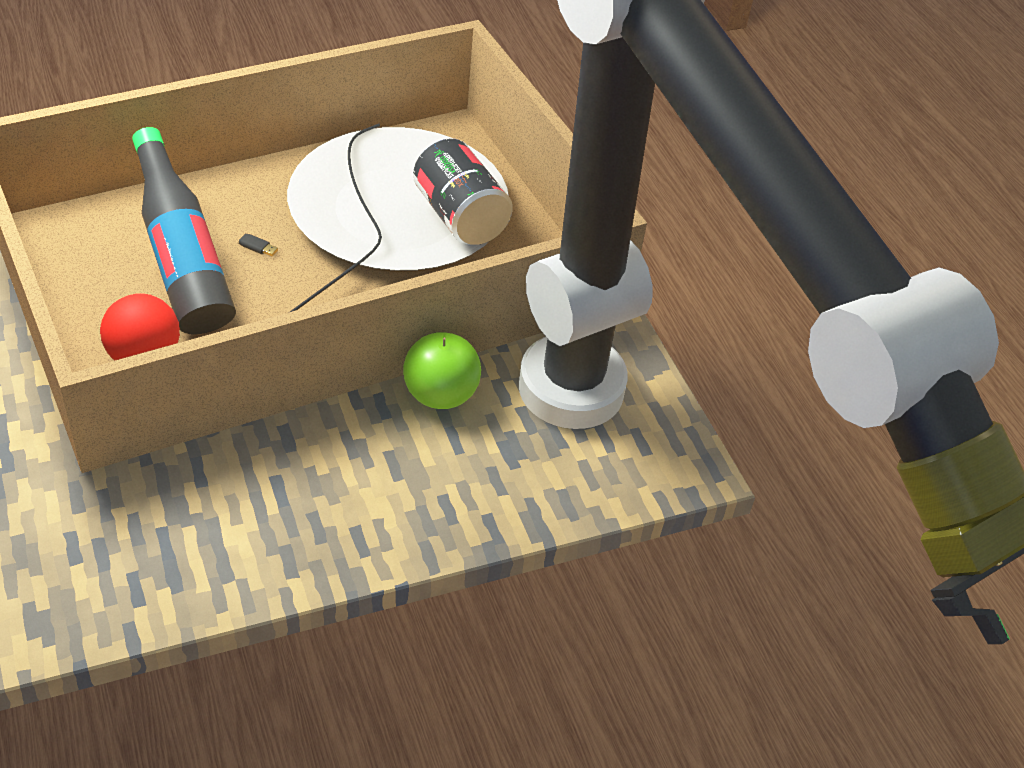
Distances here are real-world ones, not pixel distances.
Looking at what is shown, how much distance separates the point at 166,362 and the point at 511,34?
1986 millimetres

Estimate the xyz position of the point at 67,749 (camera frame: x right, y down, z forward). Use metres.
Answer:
(-0.590, 0.486, 1.754)

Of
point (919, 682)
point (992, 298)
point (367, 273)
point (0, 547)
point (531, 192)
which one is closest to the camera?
point (0, 547)

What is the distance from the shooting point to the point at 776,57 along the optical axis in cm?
301.9

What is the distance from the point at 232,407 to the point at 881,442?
1.329 meters

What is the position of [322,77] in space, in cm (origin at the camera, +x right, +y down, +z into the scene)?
(-22.0, -35.6, 153.2)

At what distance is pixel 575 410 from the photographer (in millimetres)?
1302

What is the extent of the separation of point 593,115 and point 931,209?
1791 mm

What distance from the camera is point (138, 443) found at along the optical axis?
1245 millimetres

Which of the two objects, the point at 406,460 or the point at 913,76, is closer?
the point at 406,460

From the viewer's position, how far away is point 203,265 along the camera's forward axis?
52.60 inches

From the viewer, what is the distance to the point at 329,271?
56.96 inches

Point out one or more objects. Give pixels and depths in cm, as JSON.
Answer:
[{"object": "USB stick", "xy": [257, 244], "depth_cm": 145.3}, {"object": "plate", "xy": [384, 195], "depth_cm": 153.5}]

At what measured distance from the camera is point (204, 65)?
9.225 ft

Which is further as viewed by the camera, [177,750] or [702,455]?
[177,750]

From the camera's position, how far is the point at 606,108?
3.533ft

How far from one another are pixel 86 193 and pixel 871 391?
3.226 feet

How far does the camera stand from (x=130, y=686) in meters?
1.823
